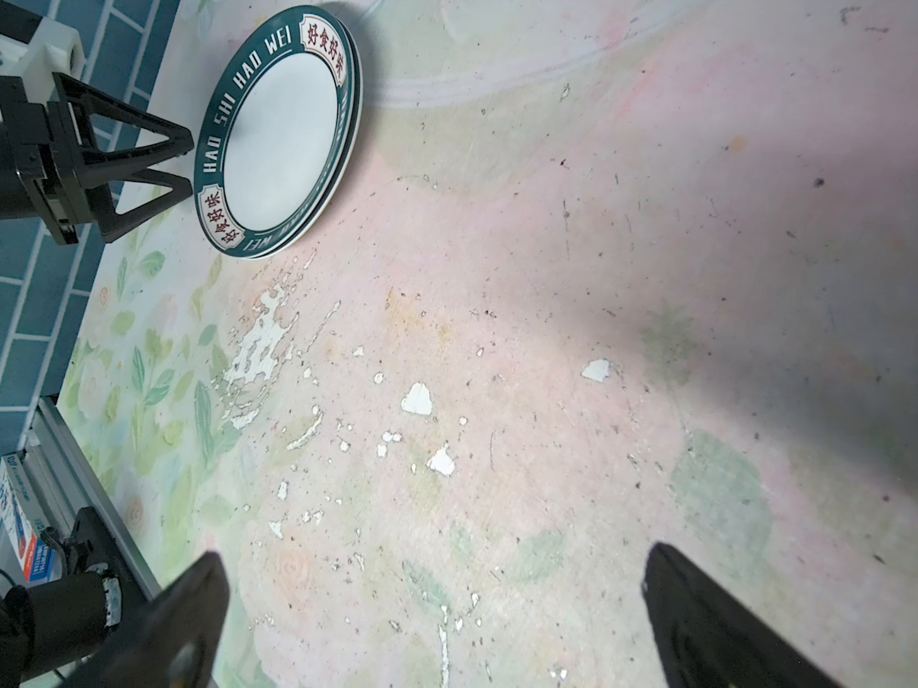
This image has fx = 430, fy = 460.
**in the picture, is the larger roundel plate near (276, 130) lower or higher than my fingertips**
Higher

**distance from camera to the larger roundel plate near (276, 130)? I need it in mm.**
341 mm

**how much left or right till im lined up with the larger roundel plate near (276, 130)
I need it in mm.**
Left 120 mm

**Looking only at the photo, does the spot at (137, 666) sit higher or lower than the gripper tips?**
Lower

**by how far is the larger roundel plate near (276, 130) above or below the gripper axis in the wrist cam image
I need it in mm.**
Up 67 mm

